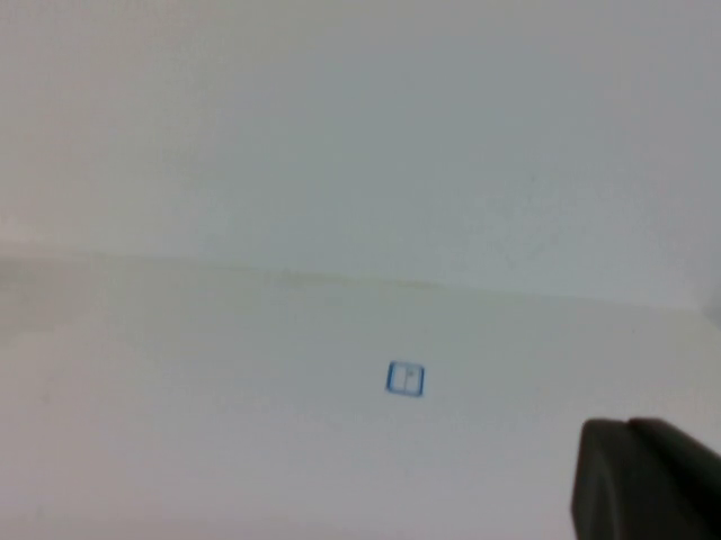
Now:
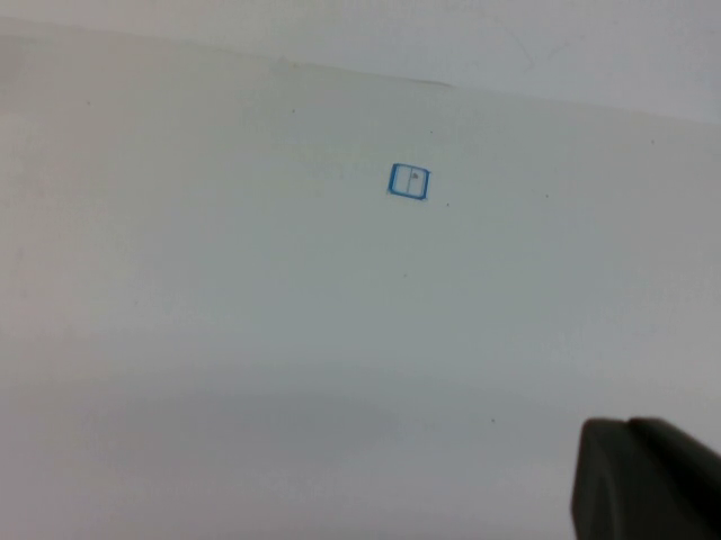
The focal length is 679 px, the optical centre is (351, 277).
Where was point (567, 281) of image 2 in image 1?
[564, 472]
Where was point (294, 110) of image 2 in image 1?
[296, 316]
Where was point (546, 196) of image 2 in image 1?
[536, 385]
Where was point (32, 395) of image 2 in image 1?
out of view
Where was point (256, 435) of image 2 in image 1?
out of view
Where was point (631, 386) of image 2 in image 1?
out of view
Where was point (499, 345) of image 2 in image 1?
out of view
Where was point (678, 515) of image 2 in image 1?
on the gripper
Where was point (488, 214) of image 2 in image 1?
[482, 406]
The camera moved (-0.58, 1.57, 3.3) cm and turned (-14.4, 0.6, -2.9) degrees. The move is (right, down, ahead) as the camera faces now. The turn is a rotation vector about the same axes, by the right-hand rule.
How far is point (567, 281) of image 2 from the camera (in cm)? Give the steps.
Same point in image 1: (564, 472)
Lens distortion: small
Corrected for the turn = (564, 472) rotated by (14.4, -0.6, 2.9) degrees = (542, 306)
Parallax in x = 542 − 567 = -25 px
Pixels from centre = 542 − 351 = 191 px
Depth = (focal length × move right − pixels from centre × move ahead) ÷ parallax = (679 × (-0.58) − 191 × 3.3) ÷ (-25) = (-393.82 − 630.3) ÷ (-25) = -1024.12 ÷ (-25) = 41.0 cm
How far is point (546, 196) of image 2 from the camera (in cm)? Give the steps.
Same point in image 1: (536, 385)
Lens distortion: small
Corrected for the turn = (536, 385) rotated by (14.4, -0.6, 2.9) degrees = (525, 222)
Parallax in y = 222 − 196 = 26 px
Pixels from centre = 222 − 277 = -55 px
Depth = (focal length × move down − pixels from centre × move ahead) ÷ parallax = (679 × 1.57 − (-55) × 3.3) ÷ 26 = (1066.03 − (-181.5)) ÷ 26 = 1247.53 ÷ 26 = 48.0 cm
